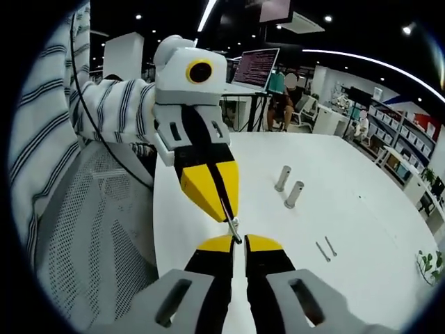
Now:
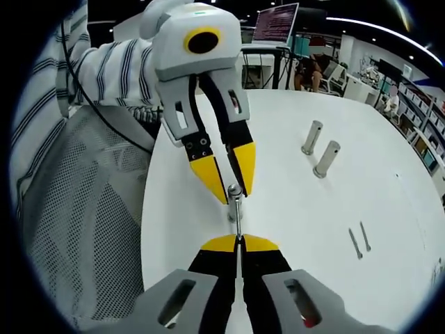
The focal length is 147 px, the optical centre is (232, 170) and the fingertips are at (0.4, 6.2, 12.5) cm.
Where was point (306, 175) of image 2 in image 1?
[279, 207]
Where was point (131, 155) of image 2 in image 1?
[134, 187]
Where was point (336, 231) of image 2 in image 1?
[305, 244]
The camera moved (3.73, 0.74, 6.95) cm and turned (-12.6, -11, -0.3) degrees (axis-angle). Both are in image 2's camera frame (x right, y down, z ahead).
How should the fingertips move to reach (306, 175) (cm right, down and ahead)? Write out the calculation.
Match in image 1: (279, 207)
Lens distortion: small
Corrected for the turn = (279, 207) rotated by (12.6, 11, 0.3) degrees = (310, 176)
Disparity in x = 310 - 306 = 4 px, too small to triangulate
Depth by eye: about 22.0 cm
Right of the camera: about 12.3 cm
Down from the camera: about 0.9 cm
Offset = (right, down, depth) - fingertips = (12.3, 0.9, 22.0) - (0.4, 6.2, 12.5) = (11.9, -5.3, 9.5) cm
Between the fingers? no
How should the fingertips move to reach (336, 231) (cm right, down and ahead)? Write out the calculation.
Match in image 1: (305, 244)
Lens distortion: too large to triangulate
Depth by eye: about 15.4 cm
Right of the camera: about 14.6 cm
Down from the camera: about 8.5 cm
Offset = (right, down, depth) - fingertips = (14.6, 8.5, 15.4) - (0.4, 6.2, 12.5) = (14.2, 2.3, 2.9) cm
Between the fingers? no
